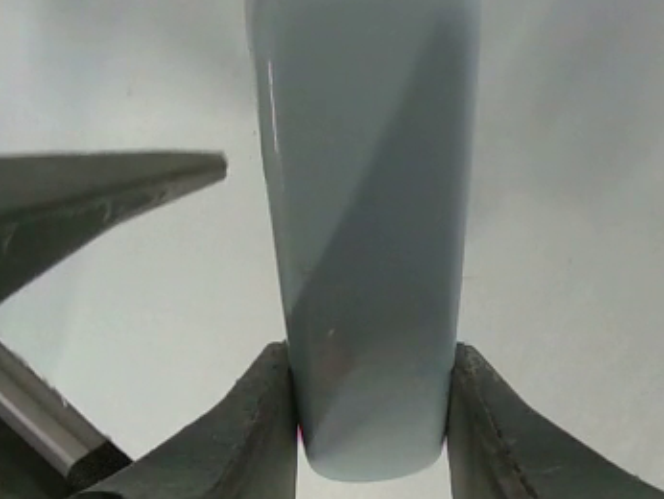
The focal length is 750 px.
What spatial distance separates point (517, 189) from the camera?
182 millimetres

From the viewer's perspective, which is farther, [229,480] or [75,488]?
[75,488]

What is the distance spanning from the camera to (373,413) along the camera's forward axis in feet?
0.423

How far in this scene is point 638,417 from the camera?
0.599 feet

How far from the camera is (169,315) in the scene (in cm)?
25.3

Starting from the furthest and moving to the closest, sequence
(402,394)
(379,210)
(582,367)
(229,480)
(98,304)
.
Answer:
(98,304), (582,367), (402,394), (379,210), (229,480)

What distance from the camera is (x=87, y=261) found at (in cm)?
26.6

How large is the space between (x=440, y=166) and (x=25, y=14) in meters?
0.195

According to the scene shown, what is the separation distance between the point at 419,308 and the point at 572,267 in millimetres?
79

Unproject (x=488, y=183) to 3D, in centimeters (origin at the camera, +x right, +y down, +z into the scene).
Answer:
(3.9, -1.6, 18.6)

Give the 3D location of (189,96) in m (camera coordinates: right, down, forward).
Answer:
(-0.042, -0.045, 0.225)

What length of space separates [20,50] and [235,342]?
0.119 meters

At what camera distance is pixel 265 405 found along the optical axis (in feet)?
0.353

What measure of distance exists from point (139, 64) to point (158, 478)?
174 millimetres

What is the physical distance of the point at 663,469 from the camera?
7.19 inches

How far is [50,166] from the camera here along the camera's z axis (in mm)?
162

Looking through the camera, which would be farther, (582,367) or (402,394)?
(582,367)

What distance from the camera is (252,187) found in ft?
0.728

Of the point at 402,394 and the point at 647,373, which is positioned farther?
the point at 647,373

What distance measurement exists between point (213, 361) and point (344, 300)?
0.470 feet

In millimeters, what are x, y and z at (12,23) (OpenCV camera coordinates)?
(-103, -73, 252)

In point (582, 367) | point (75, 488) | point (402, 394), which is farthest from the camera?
point (75, 488)

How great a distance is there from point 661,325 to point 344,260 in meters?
0.101
